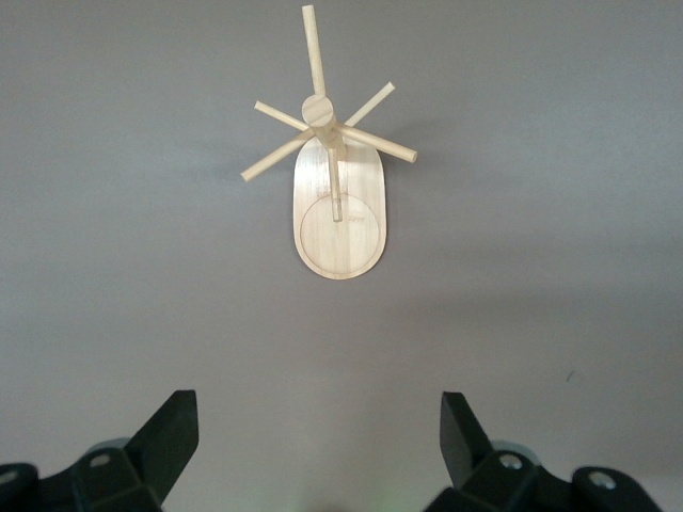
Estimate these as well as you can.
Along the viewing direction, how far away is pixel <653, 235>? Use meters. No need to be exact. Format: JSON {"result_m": 0.61}
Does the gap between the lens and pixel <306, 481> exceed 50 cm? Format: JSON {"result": true}
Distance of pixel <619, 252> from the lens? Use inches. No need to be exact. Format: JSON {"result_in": 24}
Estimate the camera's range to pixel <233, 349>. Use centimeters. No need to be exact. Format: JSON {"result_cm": 66}
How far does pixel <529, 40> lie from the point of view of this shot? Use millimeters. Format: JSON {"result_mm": 577}
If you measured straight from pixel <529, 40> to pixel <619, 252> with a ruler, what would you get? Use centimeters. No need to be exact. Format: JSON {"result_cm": 34}
